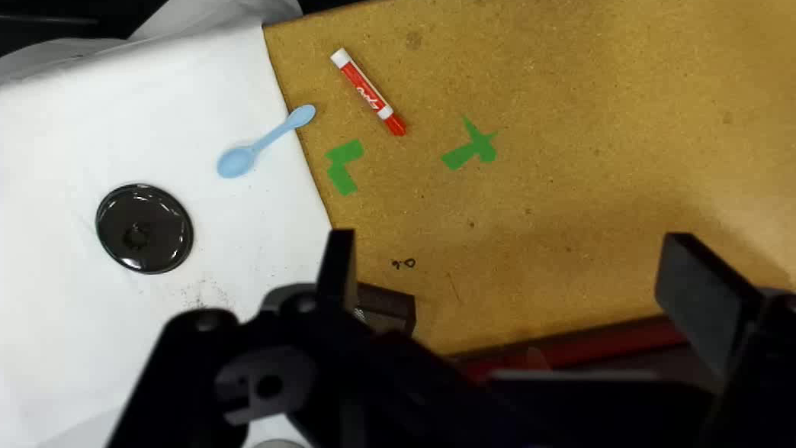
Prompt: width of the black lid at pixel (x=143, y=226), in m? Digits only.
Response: 0.122

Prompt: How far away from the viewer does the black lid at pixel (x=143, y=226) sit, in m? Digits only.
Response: 0.702

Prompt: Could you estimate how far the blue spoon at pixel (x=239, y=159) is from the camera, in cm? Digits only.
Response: 67.8

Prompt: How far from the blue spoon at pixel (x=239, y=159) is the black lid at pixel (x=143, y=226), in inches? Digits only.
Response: 6.0

